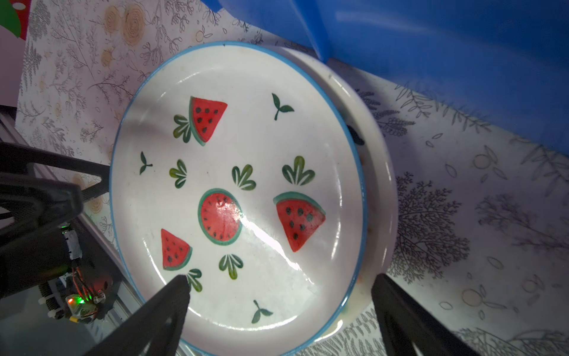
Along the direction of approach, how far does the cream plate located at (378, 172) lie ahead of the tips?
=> About 37 mm
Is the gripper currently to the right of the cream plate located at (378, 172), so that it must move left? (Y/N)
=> N
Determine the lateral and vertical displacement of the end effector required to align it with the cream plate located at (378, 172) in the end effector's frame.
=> 55 mm to the right, 38 mm up
